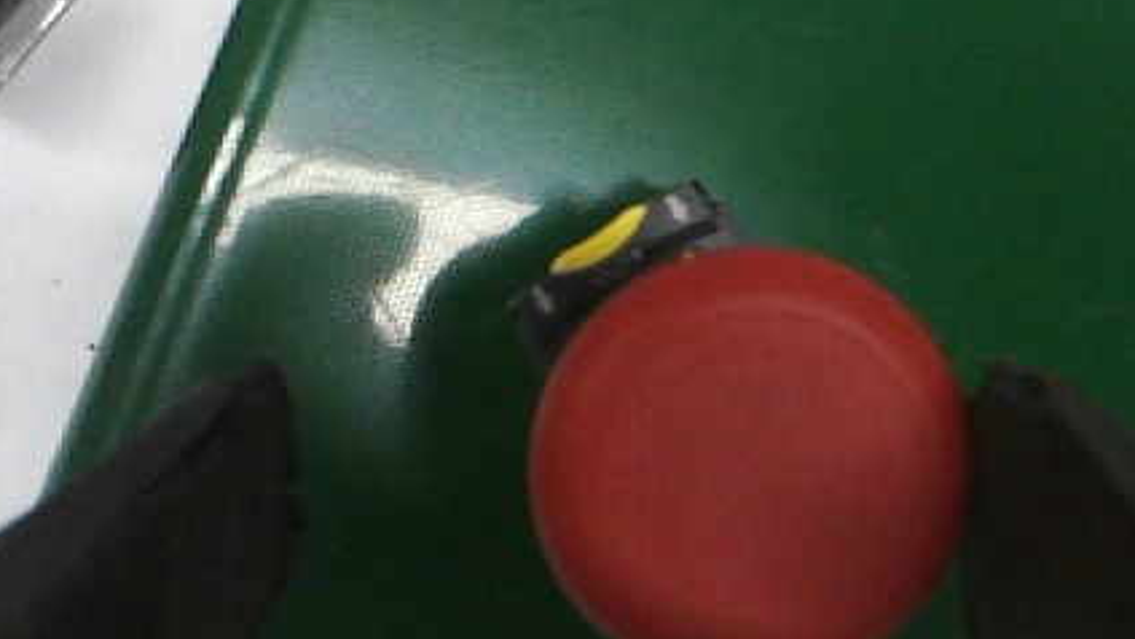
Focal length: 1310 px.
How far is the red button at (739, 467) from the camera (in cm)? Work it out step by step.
Physical span ≈ 3.9 cm
Edge pixels: (532, 467), (967, 467)
Span in the image = 967 − 532 = 435 px
Depth = focal length × physical span / span in the image = 1310 × 3.9 / 435 = 11.7 cm
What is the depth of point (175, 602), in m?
0.094
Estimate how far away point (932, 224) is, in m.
0.199
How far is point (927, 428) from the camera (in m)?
0.117
